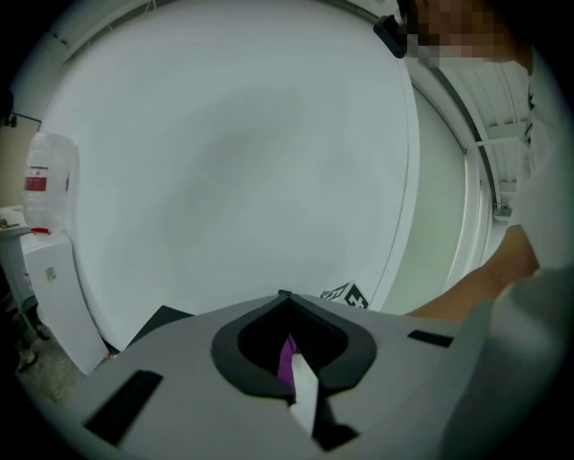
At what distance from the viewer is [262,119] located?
318 millimetres

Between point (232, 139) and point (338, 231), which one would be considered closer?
point (232, 139)

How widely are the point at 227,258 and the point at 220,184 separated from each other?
0.670ft

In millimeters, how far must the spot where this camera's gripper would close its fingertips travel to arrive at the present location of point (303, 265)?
303

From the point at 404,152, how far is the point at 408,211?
254 mm

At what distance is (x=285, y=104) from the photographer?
12.64 inches

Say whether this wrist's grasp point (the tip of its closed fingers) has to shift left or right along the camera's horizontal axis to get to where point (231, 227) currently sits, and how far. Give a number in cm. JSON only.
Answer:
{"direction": "left", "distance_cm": 15.9}

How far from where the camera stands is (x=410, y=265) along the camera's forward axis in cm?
69.4

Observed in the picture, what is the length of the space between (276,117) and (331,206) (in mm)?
309

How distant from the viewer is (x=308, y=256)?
1.323 feet

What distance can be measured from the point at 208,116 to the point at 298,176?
1.056 ft

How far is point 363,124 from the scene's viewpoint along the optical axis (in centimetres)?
37.0

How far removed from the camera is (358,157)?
0.384 metres

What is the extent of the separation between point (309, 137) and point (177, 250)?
0.512 meters

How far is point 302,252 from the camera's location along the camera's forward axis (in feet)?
1.304

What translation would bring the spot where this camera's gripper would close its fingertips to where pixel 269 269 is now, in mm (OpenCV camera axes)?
(-61, 65, 278)

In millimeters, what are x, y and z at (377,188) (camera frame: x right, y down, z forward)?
(314, -146, 413)

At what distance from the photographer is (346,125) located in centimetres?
36.1

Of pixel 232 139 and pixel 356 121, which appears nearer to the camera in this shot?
pixel 232 139

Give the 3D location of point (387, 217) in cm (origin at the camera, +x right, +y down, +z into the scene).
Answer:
(37.2, -4.4, 43.9)

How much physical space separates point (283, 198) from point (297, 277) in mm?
242

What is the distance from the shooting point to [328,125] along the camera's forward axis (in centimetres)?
35.2

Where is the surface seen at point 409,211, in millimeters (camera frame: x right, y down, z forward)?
(518, -77, 459)

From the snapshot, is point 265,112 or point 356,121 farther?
point 356,121

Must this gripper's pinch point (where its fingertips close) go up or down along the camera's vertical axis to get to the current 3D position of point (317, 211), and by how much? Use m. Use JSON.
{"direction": "up", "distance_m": 0.106}
